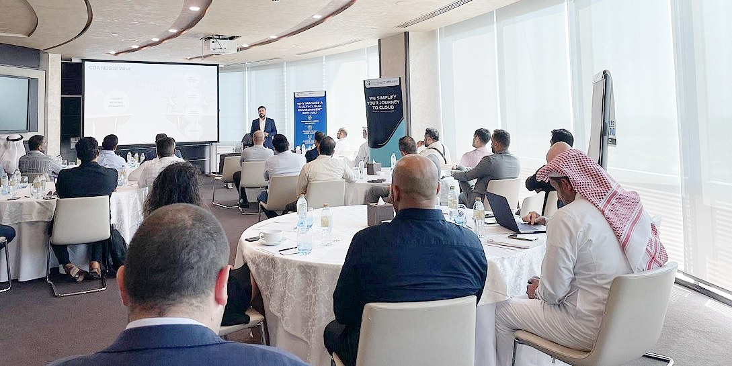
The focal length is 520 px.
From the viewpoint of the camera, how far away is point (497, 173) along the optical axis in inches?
219

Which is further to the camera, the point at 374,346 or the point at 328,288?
the point at 328,288

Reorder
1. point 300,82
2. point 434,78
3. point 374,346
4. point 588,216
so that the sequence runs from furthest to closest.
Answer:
point 300,82
point 434,78
point 588,216
point 374,346

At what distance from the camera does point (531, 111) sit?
739 cm

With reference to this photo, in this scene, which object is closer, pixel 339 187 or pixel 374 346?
pixel 374 346

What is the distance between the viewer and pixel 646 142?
5.35 meters

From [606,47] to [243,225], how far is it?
5270 millimetres

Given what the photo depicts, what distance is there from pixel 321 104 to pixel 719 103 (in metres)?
9.83

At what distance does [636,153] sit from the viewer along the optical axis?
549cm

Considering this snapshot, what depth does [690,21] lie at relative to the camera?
463 cm

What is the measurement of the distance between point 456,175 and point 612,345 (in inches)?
152

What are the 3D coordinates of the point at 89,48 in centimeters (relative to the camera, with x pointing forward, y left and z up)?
(1133, 605, 294)

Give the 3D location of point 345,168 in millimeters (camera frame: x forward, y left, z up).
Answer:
(6000, 233, 163)

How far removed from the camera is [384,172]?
741cm

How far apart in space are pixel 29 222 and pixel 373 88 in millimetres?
6111

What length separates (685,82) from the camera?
469 centimetres

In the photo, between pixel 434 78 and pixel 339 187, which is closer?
pixel 339 187

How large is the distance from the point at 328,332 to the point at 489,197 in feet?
5.20

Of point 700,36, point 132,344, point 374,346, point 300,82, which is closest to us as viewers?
point 132,344

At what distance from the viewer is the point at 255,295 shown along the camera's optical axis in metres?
2.88

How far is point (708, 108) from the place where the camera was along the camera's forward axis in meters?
4.45

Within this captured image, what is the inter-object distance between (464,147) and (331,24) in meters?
3.23

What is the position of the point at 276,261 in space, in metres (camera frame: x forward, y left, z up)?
(2.72, 0.47, -0.41)
